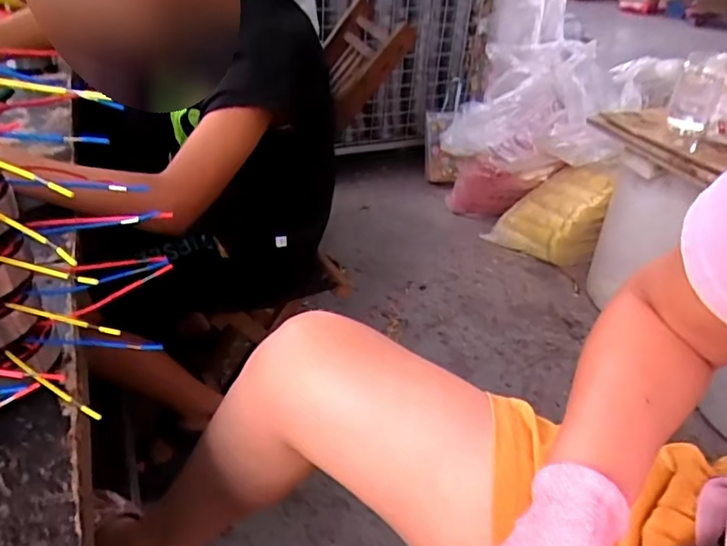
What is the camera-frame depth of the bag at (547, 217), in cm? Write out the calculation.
Edge pixels: (498, 219), (592, 254)
Actual span across the view ≈ 28.3 cm
Span in pixels = √((592 - 498)² + (254 - 219)²) = 100 px
Focal length ≈ 550 px
Depth = focal length × actual span / span in pixels = 550 × 28.3 / 100 = 155.7 cm
